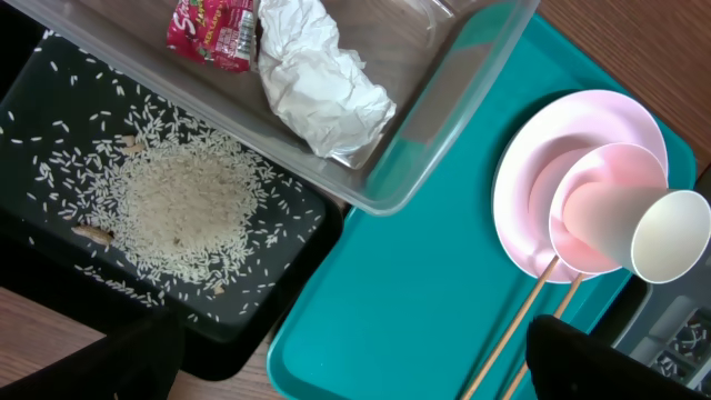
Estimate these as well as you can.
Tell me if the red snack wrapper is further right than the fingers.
no
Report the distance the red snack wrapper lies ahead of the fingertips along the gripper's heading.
The red snack wrapper is 215 millimeters ahead.
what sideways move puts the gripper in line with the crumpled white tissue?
27 millimeters to the left.
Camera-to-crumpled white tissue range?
Roughly 247 millimeters.
